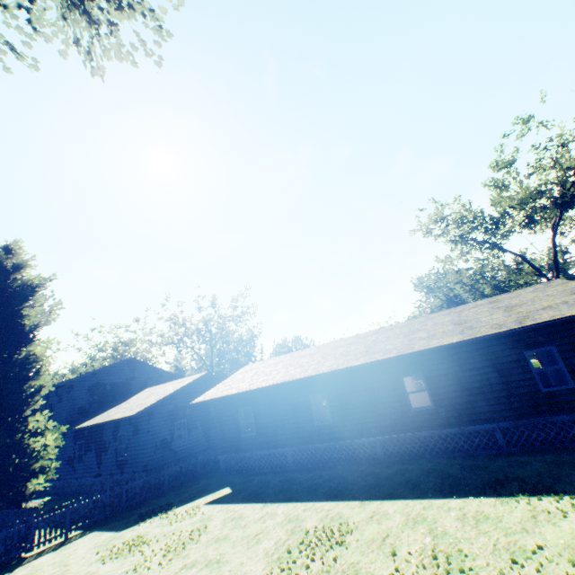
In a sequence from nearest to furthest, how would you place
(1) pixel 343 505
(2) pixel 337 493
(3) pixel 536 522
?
(3) pixel 536 522, (1) pixel 343 505, (2) pixel 337 493

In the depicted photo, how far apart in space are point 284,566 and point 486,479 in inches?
278

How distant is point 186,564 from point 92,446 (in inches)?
672

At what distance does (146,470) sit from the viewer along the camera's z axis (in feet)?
57.2

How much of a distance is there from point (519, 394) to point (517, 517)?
6108mm

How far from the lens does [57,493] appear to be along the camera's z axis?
76.1ft

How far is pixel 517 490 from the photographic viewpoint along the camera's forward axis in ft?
27.2

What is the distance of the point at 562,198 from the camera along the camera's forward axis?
83.6 feet

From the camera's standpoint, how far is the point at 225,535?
9.35 metres

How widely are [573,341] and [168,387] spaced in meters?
23.9

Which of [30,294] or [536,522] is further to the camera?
[30,294]

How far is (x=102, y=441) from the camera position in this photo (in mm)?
20078

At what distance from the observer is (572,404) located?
1079 centimetres

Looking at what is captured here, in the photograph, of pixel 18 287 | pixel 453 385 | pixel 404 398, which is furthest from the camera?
pixel 18 287

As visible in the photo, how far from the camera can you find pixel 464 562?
5824 millimetres

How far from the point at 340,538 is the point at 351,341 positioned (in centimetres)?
1187

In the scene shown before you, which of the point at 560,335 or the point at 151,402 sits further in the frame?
the point at 151,402

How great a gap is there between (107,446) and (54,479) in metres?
7.04

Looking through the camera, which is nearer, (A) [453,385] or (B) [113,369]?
(A) [453,385]

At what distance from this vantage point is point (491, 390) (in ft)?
39.5

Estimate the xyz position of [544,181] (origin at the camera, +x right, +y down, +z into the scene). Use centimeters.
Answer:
(2424, -1003, 2708)

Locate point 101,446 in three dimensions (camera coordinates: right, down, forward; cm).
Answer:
(-1292, 1104, 2002)

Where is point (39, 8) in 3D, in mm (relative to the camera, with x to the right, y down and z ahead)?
(-9981, -11250, 11594)
